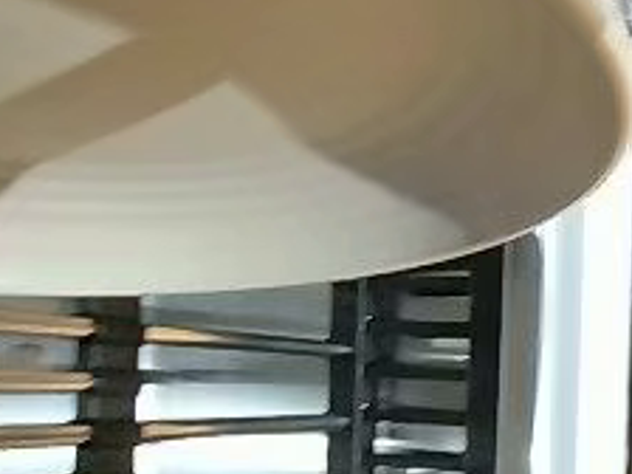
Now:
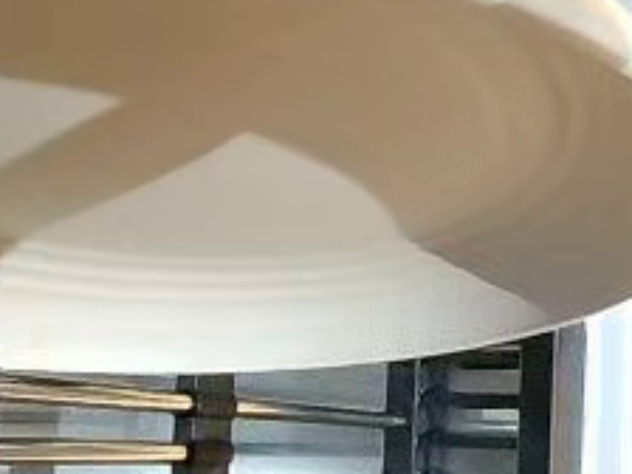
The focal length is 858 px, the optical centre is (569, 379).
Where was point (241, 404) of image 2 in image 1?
[155, 330]
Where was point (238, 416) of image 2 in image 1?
[151, 342]
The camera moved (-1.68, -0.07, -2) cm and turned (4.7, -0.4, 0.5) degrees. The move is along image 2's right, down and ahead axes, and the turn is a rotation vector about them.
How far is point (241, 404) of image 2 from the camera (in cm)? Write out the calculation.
Same point in image 1: (155, 330)
Lens distortion: small
With the camera's turn undone = (155, 330) rotated by (-4.7, 0.4, -0.5) degrees = (163, 404)
Disparity in x = 163 - 241 = -78 px
Pixels from centre = 163 - 569 = -406 px
Depth = (focal length · move right - pixels from centre · move ahead) / disparity = (858 · (-1.68) - (-406) · (-2)) / (-78) = (-1441.44 - 812) / (-78) = -2253.44 / (-78) = 28.9 cm
